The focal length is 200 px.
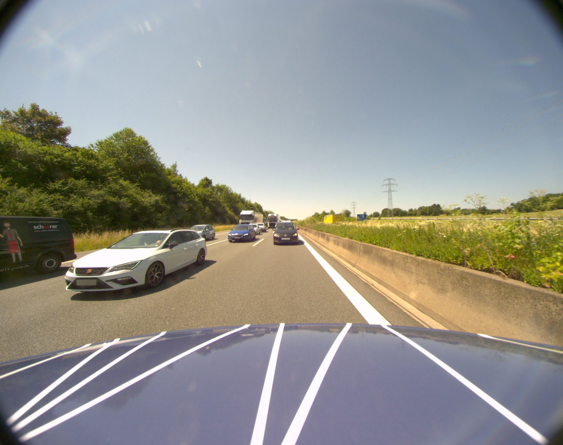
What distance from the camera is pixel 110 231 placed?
18.4 m

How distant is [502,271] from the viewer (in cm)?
263

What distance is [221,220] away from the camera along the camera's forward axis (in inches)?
2175

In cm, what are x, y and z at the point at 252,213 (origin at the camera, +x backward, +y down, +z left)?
(-3867, -219, 589)

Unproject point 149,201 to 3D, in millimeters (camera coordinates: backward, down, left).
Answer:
(-23575, -2759, 15825)

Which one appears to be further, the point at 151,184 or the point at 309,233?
the point at 151,184

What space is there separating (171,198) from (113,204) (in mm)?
13532

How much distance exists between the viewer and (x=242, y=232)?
16262 millimetres

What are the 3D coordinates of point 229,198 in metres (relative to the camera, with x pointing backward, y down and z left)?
(-70.95, -9.51, 19.23)

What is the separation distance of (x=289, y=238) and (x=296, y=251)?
2.24 m

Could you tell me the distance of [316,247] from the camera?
1333 centimetres

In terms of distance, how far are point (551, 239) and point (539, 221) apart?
27 centimetres

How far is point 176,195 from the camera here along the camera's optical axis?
107 feet

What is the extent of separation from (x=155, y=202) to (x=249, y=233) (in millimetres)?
15523

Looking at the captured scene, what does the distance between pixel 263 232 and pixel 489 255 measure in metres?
31.1

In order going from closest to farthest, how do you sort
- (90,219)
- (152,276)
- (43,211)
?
(152,276)
(43,211)
(90,219)

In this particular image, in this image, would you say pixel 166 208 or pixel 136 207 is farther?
pixel 166 208

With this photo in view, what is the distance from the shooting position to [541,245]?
2522 millimetres

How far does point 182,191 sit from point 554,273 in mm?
37682

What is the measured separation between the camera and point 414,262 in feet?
13.0

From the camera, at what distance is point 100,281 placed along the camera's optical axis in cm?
411

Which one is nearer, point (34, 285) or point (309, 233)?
point (34, 285)

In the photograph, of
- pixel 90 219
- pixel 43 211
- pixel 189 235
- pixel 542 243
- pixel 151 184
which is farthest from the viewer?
pixel 151 184
